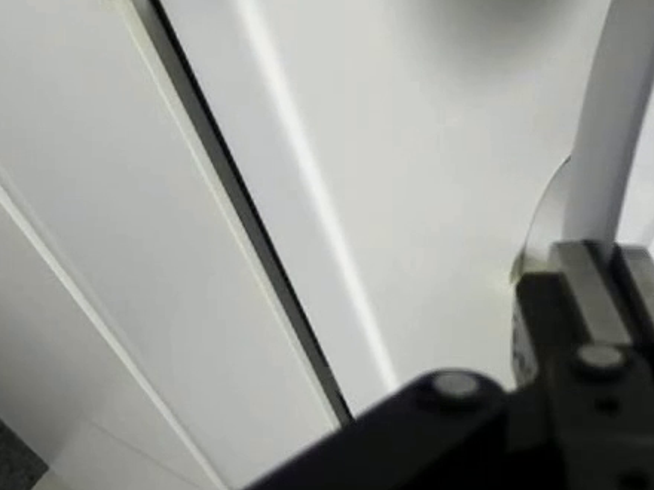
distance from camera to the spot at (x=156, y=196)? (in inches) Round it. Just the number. 16
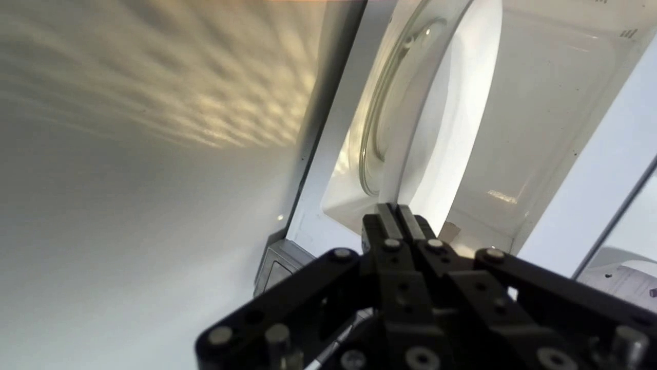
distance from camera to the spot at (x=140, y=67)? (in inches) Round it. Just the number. 8
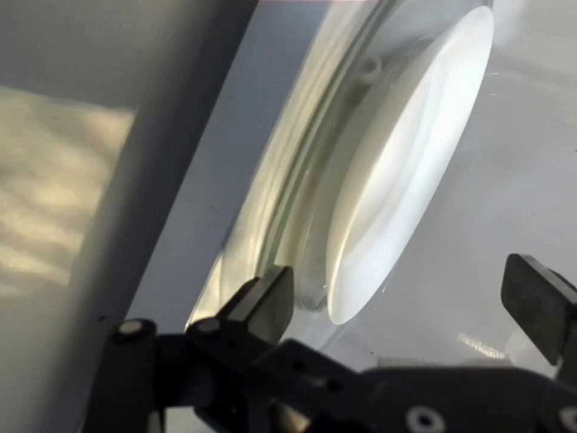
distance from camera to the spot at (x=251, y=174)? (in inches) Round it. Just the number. 6
